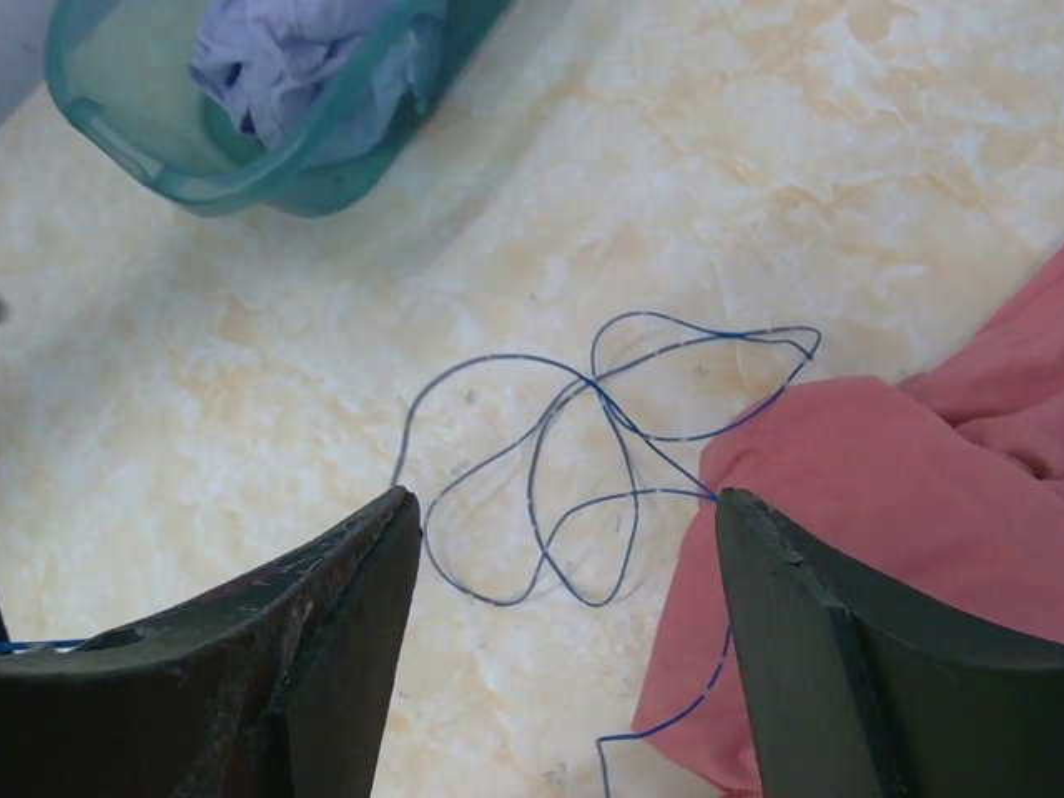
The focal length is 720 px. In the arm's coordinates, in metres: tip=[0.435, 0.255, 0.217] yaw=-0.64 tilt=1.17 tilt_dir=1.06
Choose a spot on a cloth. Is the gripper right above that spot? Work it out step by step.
Cloth: pixel (1058, 482)
Where the gripper would land: (688, 558)
Error right in the image ≈ 0.133 m
Error up in the image ≈ 0.023 m
Image right, in the arm's axes = (cos(yaw), sin(yaw)) = (cos(-0.64), sin(-0.64)) = (0.802, -0.597)
Image up, in the arm's axes = (-sin(yaw), cos(yaw)) = (0.597, 0.802)
Move = error right * image right + error up * image up = 0.133 * (0.802, -0.597) + 0.023 * (0.597, 0.802) = (0.120, -0.061) m
Target = tip + move = (0.435, 0.255) + (0.120, -0.061) = (0.555, 0.194) m
Distance to move = sqrt(0.120^2 + (-0.061)^2) = 0.135 m
Lined up (within 0.02 m)? 0.135 >= 0.02, so no
